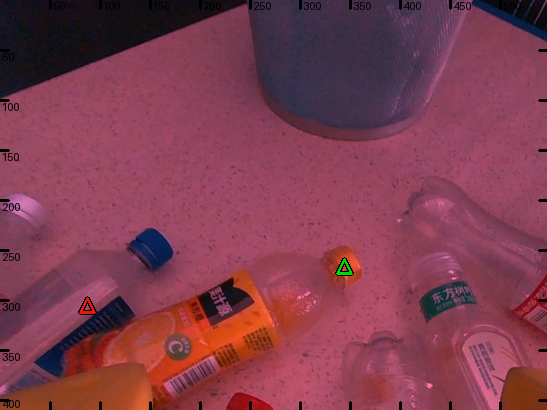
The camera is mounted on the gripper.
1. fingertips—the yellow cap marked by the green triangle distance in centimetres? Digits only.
20.5
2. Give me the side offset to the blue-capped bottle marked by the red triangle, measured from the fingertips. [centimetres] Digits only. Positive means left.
+16.0
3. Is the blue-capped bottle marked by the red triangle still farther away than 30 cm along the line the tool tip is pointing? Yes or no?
no
